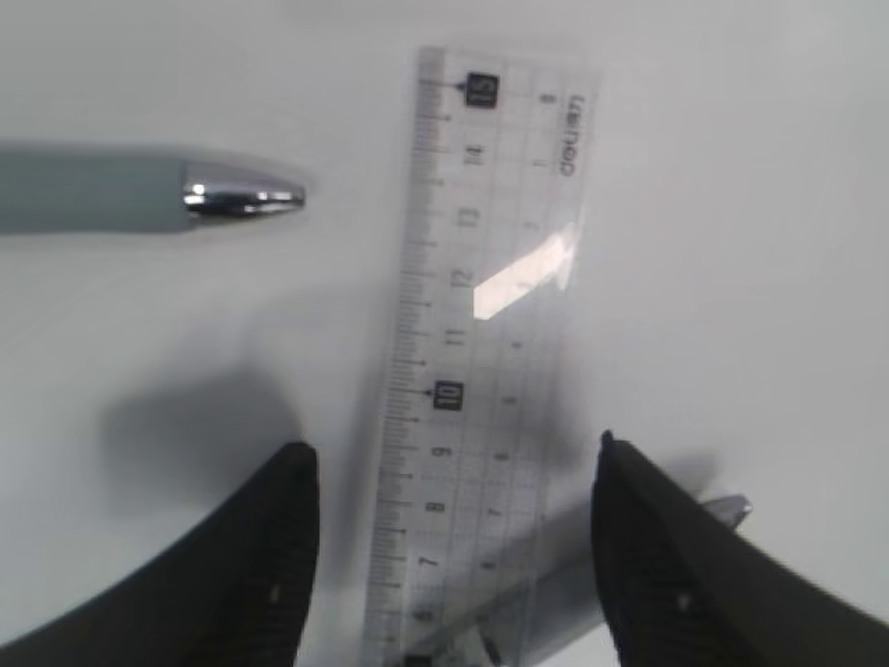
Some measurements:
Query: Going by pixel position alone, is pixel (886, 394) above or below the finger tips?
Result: above
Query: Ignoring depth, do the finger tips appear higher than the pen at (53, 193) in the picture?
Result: no
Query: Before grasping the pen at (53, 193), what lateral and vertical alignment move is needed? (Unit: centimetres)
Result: 6 left, 5 up
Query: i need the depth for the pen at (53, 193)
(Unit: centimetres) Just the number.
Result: 10
